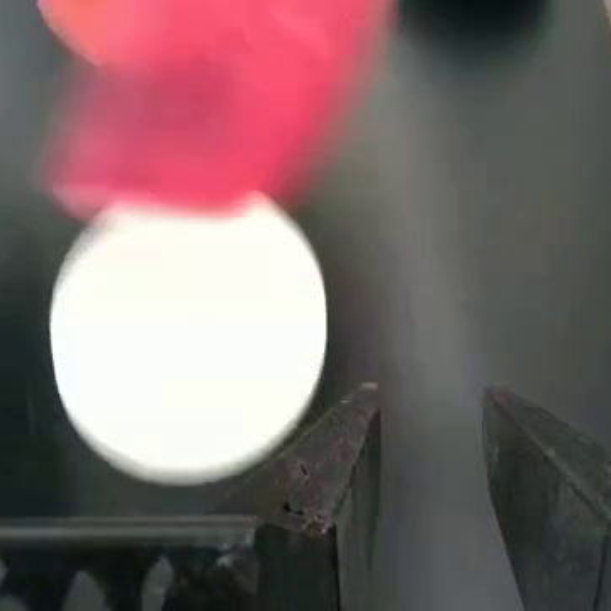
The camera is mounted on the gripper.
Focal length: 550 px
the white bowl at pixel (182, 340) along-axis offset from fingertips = 0.19 meters.
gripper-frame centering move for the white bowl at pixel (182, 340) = Left 0.12 meters; down 0.07 meters.
